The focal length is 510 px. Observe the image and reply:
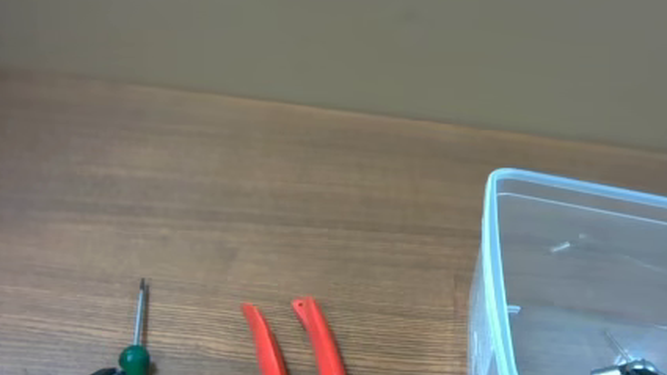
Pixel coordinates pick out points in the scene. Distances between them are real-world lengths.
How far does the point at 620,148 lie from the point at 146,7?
1.898 ft

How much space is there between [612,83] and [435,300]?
15.70 inches

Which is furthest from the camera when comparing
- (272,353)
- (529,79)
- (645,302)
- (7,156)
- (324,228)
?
(529,79)

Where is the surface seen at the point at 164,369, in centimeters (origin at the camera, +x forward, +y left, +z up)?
(28.8, 9.4, -10.2)

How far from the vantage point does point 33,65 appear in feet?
2.059

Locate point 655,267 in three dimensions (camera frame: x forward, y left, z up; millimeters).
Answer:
(318, -215, -53)

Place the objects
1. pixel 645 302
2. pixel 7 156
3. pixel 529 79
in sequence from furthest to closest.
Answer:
1. pixel 529 79
2. pixel 7 156
3. pixel 645 302

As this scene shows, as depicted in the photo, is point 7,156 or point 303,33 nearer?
point 7,156

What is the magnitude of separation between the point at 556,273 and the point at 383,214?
6.11 inches

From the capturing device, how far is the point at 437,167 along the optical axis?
20.55 inches

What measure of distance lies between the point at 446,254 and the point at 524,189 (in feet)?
0.352

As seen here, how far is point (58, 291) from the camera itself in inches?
13.18

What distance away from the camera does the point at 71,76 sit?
631 millimetres

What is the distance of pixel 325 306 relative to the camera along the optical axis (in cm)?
33.9

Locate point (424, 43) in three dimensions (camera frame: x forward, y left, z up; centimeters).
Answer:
(57.4, -10.4, 16.2)

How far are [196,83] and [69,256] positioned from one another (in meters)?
0.309

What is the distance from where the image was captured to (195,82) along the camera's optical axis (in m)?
0.622

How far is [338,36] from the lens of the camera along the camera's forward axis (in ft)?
1.896

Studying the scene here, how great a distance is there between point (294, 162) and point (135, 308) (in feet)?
0.731

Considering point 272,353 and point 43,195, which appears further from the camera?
point 43,195

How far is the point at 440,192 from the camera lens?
18.87 inches

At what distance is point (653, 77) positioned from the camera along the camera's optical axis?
0.570 metres

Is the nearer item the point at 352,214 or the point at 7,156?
the point at 352,214
